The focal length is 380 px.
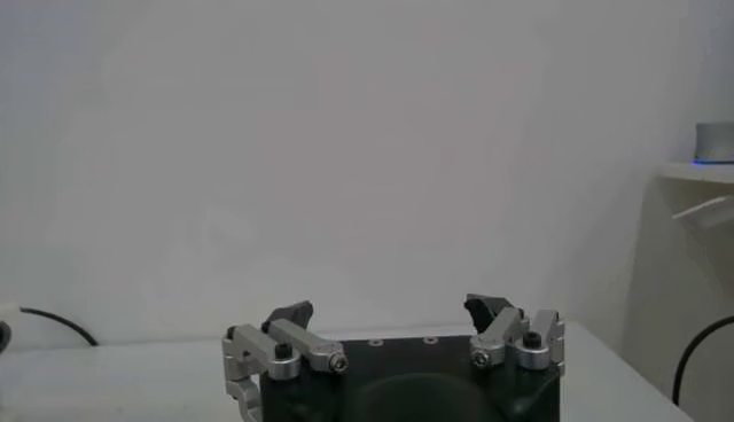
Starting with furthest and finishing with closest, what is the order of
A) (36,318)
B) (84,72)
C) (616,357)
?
(36,318) > (84,72) > (616,357)

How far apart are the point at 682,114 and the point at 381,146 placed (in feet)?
1.309

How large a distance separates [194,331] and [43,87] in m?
0.393

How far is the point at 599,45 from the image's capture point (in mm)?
480

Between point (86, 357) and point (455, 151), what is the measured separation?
1.960 ft

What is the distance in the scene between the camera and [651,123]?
1.626 feet

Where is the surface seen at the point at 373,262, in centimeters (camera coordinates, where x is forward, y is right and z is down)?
(54.5, 0.4, 6.3)

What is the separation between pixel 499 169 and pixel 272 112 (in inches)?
12.46

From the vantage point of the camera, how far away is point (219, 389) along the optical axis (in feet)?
1.442

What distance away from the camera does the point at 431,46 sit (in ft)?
1.595

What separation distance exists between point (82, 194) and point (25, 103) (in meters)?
0.136

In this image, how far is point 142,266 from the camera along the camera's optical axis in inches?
21.55

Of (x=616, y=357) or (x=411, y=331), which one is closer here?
(x=616, y=357)

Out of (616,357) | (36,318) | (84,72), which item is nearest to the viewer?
(616,357)

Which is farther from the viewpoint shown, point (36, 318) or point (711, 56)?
point (36, 318)

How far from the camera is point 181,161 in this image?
519 mm

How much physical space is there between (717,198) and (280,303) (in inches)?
22.66

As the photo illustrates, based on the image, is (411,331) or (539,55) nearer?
(539,55)

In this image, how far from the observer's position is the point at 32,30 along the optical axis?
0.488 metres

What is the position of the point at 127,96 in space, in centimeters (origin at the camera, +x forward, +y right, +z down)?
(50.3, -32.6, -16.3)

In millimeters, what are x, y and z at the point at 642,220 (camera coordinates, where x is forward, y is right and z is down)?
(519, 378, 3)

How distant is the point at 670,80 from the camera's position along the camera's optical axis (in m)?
0.485

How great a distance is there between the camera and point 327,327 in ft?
1.865
